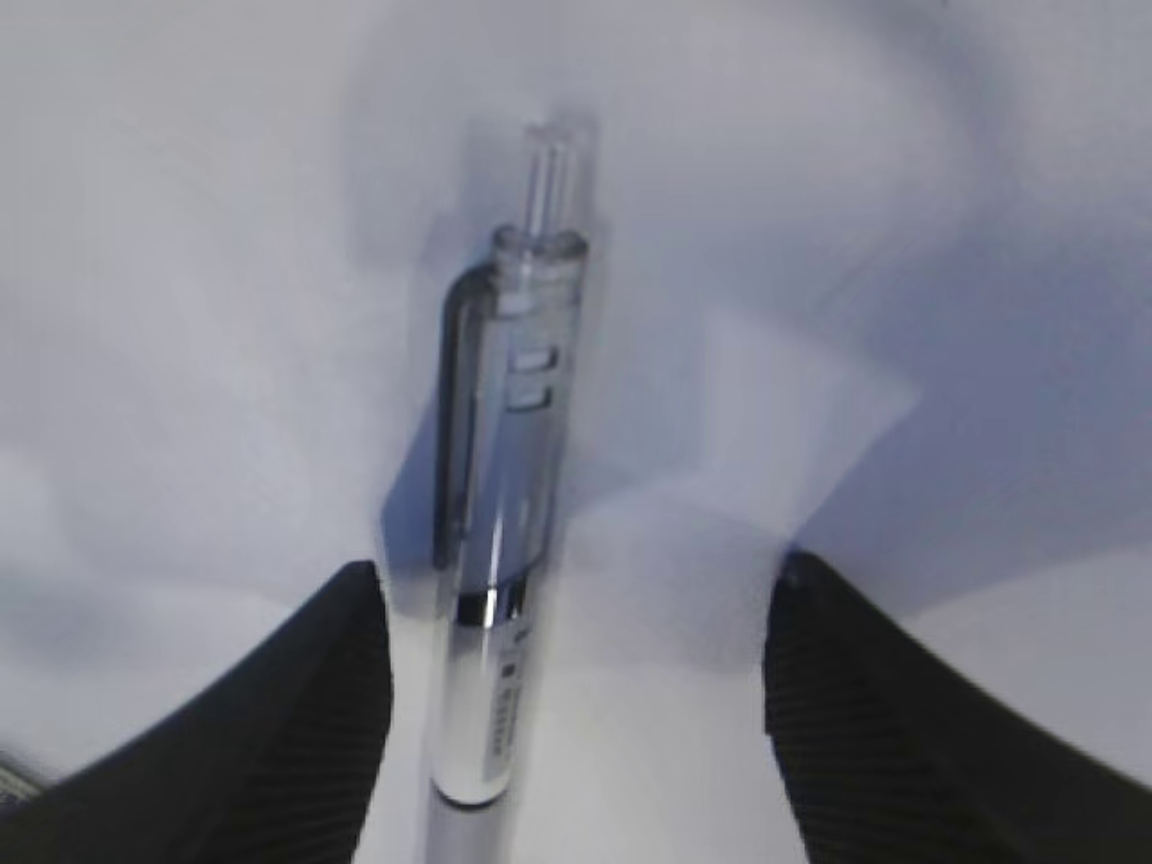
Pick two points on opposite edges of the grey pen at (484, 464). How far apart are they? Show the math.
Physical span ≈ 1.5 cm
Edge pixels: (438, 458), (557, 474)
Span in the image = √((557 − 438)² + (474 − 458)²) = 120 px
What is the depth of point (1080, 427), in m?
0.105
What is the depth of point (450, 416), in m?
0.106
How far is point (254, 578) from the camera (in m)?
0.129
